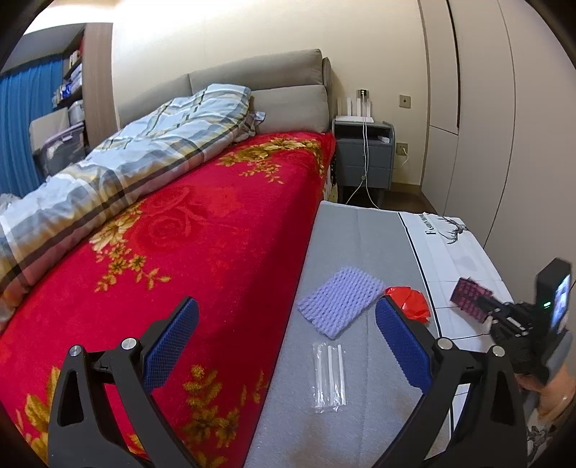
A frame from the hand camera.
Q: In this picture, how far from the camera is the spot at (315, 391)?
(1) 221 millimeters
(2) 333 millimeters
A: 1
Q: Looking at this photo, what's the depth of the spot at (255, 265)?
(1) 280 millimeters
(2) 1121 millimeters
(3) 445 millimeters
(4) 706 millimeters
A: 1
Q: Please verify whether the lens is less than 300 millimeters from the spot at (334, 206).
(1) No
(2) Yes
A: 1
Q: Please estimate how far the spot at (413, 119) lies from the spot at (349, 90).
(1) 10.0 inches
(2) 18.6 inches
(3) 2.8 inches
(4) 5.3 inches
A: 2
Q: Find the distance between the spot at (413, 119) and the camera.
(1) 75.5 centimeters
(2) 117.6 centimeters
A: 2
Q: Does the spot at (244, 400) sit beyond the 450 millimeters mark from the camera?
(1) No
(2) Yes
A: 1
